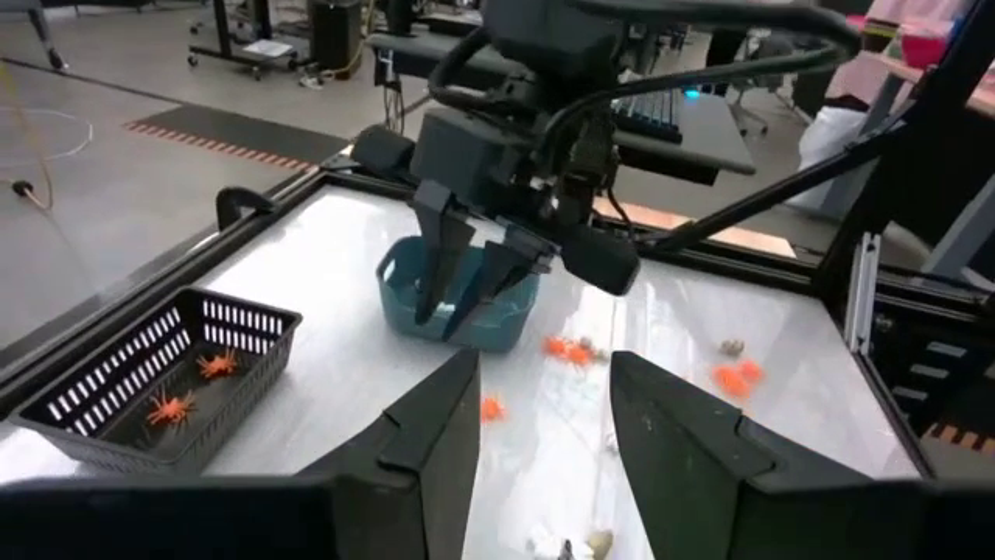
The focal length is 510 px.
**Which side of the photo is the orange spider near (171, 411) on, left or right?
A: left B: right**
A: left

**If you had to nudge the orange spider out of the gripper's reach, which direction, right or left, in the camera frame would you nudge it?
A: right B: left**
B: left

